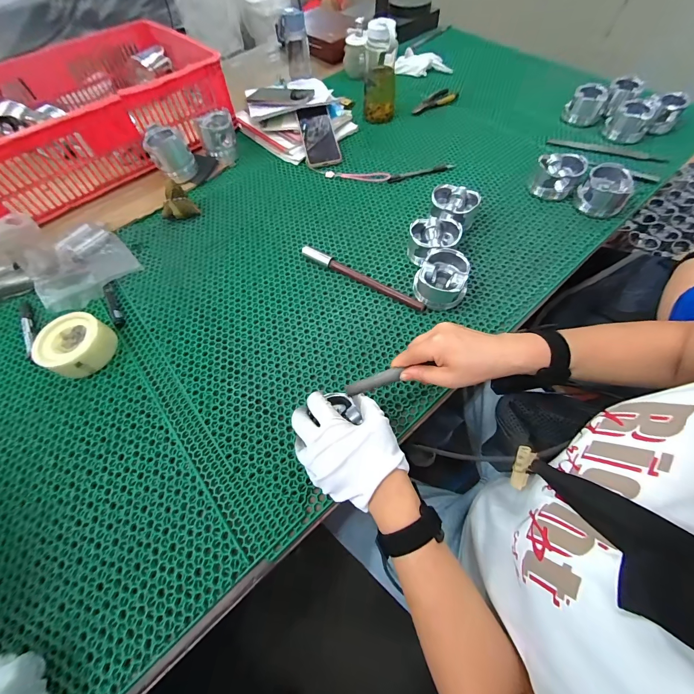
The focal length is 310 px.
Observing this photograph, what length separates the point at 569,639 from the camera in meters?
0.17

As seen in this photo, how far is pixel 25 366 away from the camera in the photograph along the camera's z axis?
0.50 m

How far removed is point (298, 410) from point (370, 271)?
299mm

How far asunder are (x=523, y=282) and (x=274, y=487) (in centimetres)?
50.7

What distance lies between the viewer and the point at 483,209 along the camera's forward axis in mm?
609

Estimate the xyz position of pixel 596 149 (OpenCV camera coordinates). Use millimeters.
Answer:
(555, -440, 679)

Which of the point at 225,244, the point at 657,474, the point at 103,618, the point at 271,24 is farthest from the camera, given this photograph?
the point at 271,24

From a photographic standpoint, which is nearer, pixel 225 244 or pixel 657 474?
pixel 657 474

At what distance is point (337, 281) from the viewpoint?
0.54m

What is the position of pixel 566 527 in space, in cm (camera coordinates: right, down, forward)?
(14.9, 12.3, 20.8)

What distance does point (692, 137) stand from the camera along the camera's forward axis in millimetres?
684

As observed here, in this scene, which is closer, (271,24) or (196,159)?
(196,159)

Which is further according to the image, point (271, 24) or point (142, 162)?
point (271, 24)

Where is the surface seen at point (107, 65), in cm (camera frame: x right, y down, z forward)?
(-63.8, -75.2, 81.5)

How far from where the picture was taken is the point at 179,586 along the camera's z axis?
0.34m

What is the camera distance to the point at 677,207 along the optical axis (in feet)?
3.23

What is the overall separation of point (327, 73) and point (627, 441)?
45.95 inches

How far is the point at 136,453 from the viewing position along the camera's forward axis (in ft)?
1.38

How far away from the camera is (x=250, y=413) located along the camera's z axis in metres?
0.43

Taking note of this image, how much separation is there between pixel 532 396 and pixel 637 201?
0.55 meters

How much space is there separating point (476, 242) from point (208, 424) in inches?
21.69

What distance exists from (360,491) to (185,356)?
34.8cm

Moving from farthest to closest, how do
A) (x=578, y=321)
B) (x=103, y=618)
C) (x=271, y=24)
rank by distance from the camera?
(x=271, y=24) → (x=578, y=321) → (x=103, y=618)
